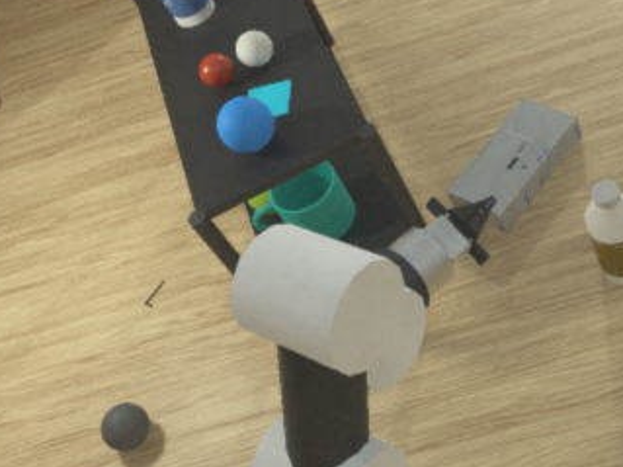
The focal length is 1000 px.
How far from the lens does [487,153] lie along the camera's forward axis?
126.6 centimetres

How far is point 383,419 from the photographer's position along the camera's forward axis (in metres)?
1.154

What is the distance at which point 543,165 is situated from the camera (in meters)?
1.228

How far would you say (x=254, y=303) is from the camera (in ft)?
2.726

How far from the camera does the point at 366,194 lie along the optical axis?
4.404 feet

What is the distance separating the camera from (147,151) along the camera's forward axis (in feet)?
5.206

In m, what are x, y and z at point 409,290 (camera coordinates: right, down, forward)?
(0.092, 0.053, 0.934)

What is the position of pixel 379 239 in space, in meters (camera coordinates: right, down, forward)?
(0.089, 0.007, 1.289)

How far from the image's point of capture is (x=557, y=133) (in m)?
1.238

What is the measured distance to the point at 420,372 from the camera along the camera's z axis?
1169 millimetres

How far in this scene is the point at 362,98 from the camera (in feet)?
4.829
